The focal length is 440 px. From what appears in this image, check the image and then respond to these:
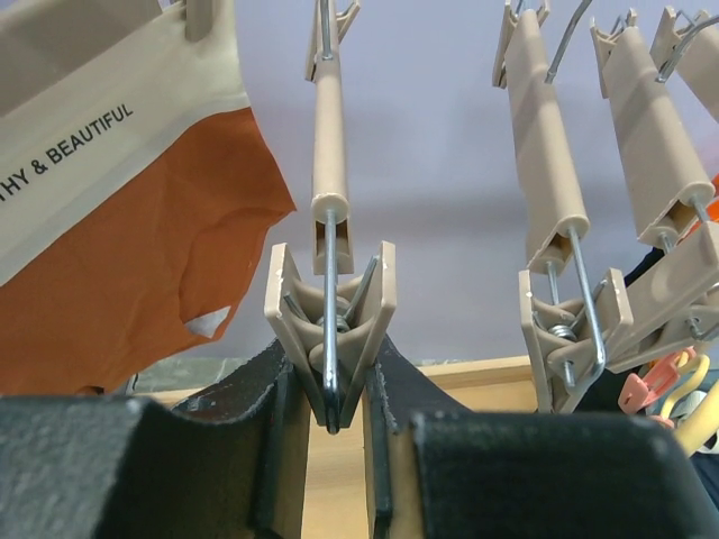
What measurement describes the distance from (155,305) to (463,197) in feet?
1.05

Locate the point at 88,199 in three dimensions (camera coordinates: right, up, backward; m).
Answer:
(-0.149, 0.040, -0.240)

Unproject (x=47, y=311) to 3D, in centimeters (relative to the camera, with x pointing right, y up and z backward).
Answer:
(-17.2, -2.2, -24.1)

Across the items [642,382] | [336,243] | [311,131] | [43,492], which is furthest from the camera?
[311,131]

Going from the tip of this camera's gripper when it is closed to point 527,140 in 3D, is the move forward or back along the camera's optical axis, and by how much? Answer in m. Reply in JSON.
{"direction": "forward", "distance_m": 0.042}

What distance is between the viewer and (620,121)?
0.22m

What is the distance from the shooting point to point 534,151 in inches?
7.07

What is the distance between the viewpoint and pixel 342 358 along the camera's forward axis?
0.10m

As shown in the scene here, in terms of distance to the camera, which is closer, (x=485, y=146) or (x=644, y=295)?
(x=644, y=295)

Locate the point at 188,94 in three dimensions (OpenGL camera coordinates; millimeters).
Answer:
(-106, 111, -274)

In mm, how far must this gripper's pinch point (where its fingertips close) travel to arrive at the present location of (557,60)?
166

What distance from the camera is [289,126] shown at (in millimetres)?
400

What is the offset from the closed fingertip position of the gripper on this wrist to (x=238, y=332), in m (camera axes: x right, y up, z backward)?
(-0.159, -0.066, -0.458)

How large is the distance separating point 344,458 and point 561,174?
492mm

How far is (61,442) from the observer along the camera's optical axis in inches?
1.24

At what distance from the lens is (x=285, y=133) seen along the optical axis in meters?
0.40

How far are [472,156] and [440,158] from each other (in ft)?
0.10

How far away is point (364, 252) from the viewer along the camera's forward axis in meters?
0.52

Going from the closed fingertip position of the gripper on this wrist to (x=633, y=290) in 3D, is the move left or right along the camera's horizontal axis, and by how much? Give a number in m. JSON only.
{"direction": "right", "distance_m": 0.097}

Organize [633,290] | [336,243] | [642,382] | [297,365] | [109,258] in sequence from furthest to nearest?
[642,382] → [109,258] → [633,290] → [336,243] → [297,365]

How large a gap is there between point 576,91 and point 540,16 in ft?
0.52

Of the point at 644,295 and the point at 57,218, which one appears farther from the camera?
the point at 57,218

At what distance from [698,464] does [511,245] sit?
39.9 centimetres

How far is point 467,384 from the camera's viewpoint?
634mm

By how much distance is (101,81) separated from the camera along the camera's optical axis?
0.22m

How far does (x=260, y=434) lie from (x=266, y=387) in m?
0.02

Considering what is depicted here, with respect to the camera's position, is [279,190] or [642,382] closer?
[642,382]
